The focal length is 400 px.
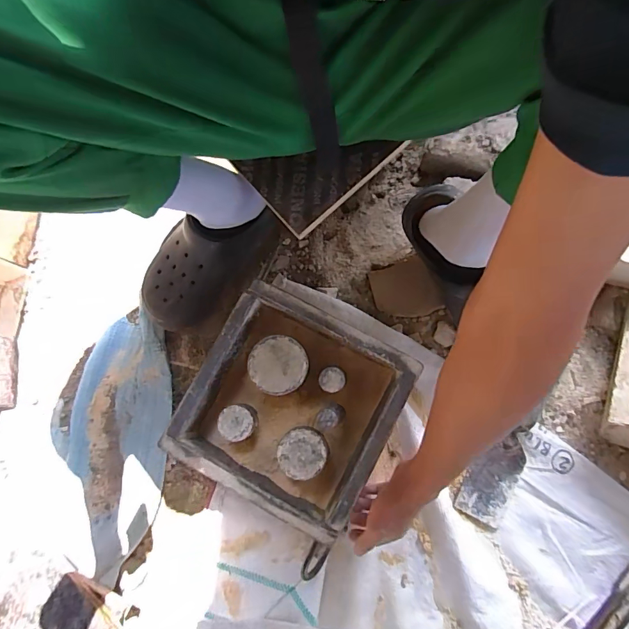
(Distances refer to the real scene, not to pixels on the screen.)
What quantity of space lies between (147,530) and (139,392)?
0.195m

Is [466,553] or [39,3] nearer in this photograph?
[39,3]

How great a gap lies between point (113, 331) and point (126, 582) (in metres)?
0.353

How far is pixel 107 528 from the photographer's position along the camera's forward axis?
1.865 feet

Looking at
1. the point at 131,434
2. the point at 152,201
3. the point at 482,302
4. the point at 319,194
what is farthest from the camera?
the point at 131,434

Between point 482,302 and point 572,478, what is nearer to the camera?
point 482,302

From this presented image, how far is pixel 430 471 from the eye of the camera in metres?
0.394

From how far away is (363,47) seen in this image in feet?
1.104

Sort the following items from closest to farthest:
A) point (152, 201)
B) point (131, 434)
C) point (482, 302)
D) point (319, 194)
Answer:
point (482, 302) < point (152, 201) < point (319, 194) < point (131, 434)

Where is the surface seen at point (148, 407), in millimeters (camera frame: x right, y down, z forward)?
(-249, 139, 598)

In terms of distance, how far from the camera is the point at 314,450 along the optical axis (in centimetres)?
47.2

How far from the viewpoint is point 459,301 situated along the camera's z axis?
516 millimetres

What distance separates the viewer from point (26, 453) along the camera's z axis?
58.2 cm

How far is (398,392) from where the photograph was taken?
48.3 cm

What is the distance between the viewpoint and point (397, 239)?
0.633 metres

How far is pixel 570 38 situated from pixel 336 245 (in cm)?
49.0

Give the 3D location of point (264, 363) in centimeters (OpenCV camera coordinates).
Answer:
(-6.2, 6.1, 49.5)

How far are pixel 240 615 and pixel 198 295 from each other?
1.410 ft

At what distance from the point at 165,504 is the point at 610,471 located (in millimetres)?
630

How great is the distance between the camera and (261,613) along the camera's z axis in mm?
517

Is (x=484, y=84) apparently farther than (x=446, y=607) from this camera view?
No

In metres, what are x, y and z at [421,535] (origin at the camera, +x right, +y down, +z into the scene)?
(0.148, 0.306, 0.554)

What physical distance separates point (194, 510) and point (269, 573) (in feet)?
0.441
